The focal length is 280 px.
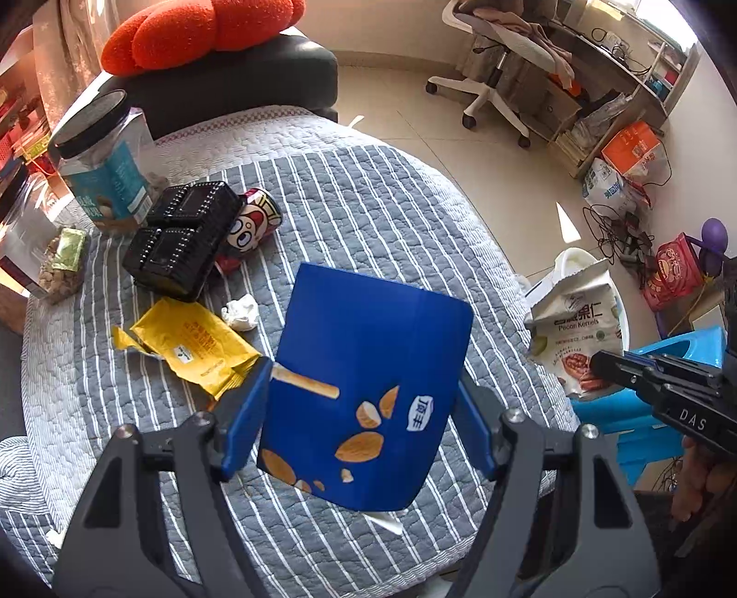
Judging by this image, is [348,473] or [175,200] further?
[175,200]

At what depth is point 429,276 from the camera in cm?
29.8

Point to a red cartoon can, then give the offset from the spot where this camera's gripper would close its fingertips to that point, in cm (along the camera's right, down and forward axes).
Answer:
(250, 221), offset (-9.7, -9.8, 11.5)

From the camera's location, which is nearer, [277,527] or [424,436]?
[424,436]

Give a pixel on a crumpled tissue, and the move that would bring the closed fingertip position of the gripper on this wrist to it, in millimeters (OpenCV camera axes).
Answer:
(239, 313), offset (-104, -13, 109)

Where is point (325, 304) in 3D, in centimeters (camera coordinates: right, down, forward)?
(-1.1, 0.5, 10.2)

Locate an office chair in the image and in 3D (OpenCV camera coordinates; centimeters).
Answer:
(498,74), at (67.2, -101.7, 92.0)

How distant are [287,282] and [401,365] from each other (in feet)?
0.662

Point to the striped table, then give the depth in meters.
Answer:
(369, 221), 0.319 meters

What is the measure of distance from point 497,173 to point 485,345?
2.849 feet

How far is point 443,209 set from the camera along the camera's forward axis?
344 millimetres

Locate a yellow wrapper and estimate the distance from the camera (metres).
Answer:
(193, 345), 0.219 metres

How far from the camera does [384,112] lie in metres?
0.945

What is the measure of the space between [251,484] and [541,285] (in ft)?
1.376

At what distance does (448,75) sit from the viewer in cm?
131.4

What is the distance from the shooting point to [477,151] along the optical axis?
93.4 cm

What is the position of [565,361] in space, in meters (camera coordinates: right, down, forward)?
(0.148, 0.051, 0.155)

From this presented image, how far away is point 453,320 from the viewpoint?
3.76 inches

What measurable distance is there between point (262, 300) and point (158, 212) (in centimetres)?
14.4

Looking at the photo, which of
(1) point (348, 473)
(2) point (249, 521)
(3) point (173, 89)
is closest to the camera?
(1) point (348, 473)

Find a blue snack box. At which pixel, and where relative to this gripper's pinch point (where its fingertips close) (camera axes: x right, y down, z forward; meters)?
(369, 377), offset (0.005, -0.005, -0.038)

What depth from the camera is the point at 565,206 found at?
0.908m

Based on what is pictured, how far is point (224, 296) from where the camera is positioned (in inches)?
10.09
